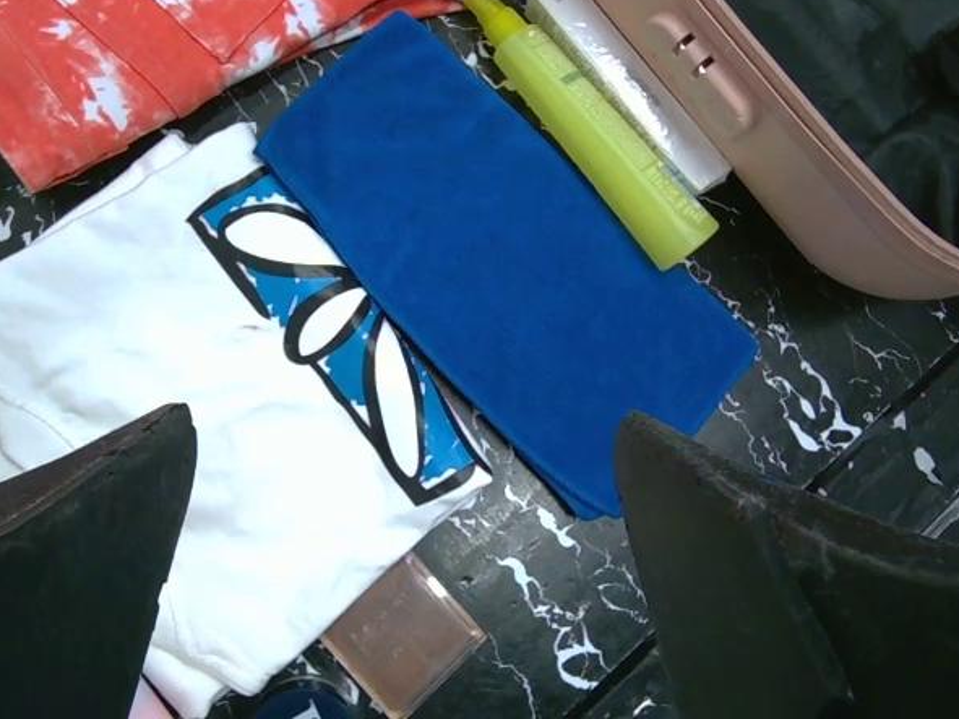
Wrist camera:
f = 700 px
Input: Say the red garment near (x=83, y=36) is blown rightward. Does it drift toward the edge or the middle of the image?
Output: the middle
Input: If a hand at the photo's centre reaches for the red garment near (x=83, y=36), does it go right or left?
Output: left
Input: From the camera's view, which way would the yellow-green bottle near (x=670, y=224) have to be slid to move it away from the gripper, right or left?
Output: right
